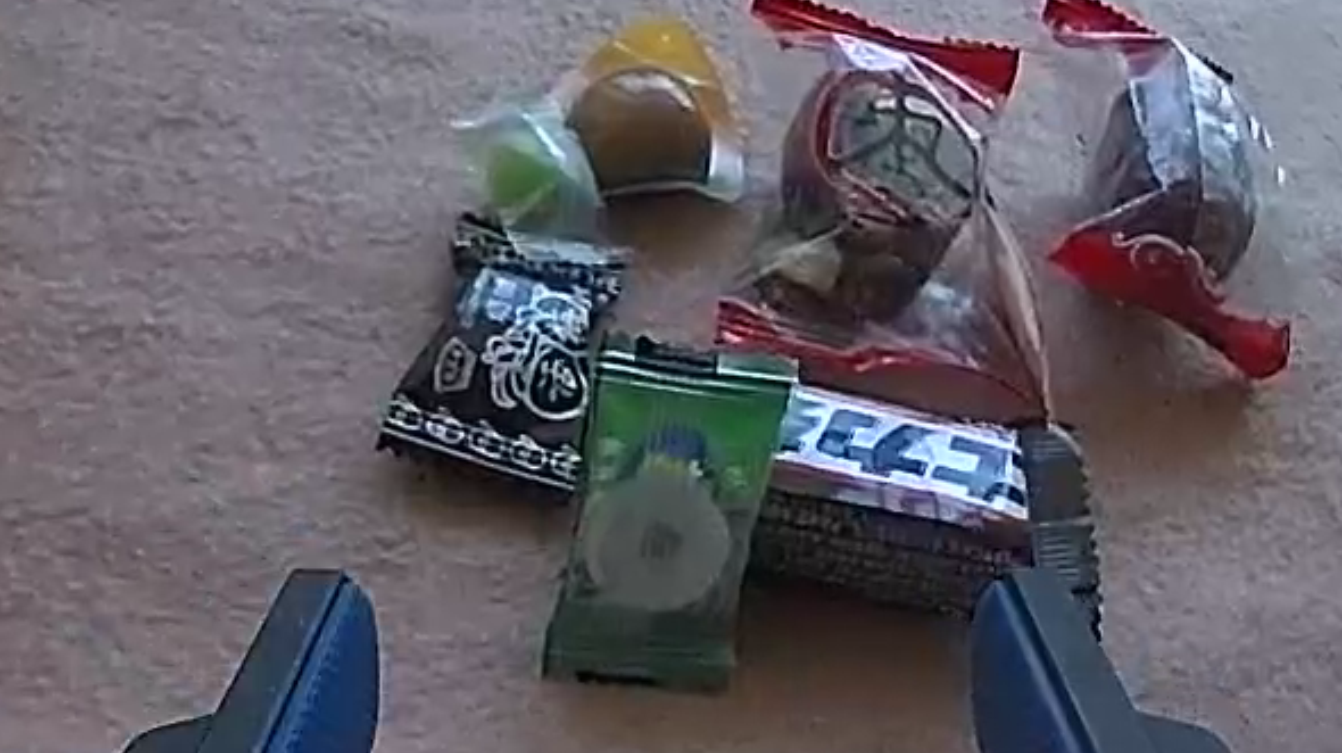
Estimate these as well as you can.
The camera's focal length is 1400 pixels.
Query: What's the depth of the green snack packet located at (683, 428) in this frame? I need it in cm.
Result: 17.5
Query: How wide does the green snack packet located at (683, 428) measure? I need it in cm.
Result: 2.2
